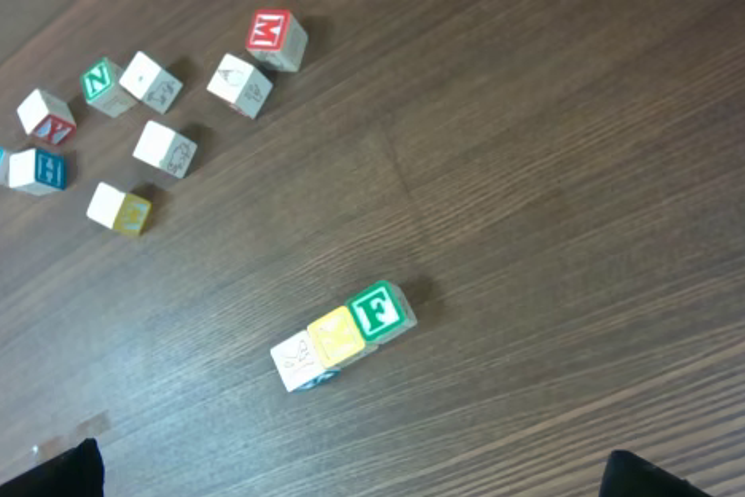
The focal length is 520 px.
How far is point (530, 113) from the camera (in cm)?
32.3
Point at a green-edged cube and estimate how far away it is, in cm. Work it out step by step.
Location: (379, 308)
Opposite edges: (368, 288), (396, 337)
Span in the image = sqrt((396 - 368)^2 + (337 - 288)^2) = 56 px
Actual span: about 3.3 cm
Depth = focal length * actual span / span in the image = 520 * 3.3 / 56 = 30.6 cm
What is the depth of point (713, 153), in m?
0.285
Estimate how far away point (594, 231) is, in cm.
30.1
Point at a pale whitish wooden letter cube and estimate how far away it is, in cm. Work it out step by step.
Location: (163, 150)
Opposite edges: (157, 168), (173, 131)
Span in the image = sqrt((173 - 157)^2 + (168 - 131)^2) = 40 px
Actual span: about 3.0 cm
Depth = focal length * actual span / span in the image = 520 * 3.0 / 40 = 39.0 cm
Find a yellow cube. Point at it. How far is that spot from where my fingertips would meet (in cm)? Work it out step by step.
Where the fingertips would meet: pixel (350, 475), depth: about 9.5 cm
Yellow cube: pixel (341, 348), depth: about 31.5 cm
Ahead = object depth - fingertip depth = 31.5 - 9.5 = 22.0 cm
Right of the fingertips: about -0.6 cm
Down from the fingertips: about 0.3 cm
Straight-line distance = sqrt(ahead^2 + right^2 + down^2) = sqrt(22.0^2 + (-0.6)^2 + 0.3^2) = 22.0 cm
